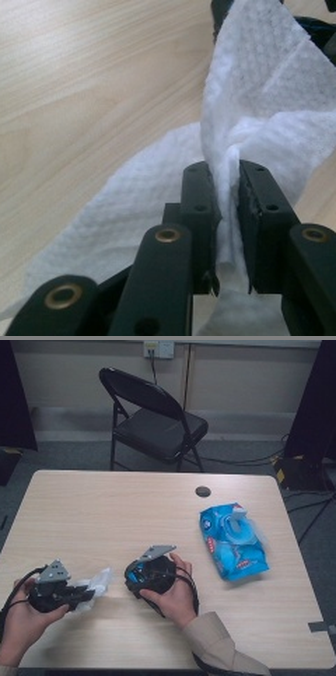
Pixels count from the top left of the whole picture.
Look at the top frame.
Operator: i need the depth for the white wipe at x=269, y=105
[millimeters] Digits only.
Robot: 117
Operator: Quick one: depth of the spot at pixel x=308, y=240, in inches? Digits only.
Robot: 2.5
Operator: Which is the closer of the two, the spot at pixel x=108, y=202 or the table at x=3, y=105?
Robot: spot at pixel x=108, y=202
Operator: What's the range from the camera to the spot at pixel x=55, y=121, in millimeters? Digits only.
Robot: 183
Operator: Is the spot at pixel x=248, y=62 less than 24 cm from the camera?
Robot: Yep
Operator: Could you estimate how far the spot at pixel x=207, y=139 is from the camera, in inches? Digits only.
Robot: 4.2
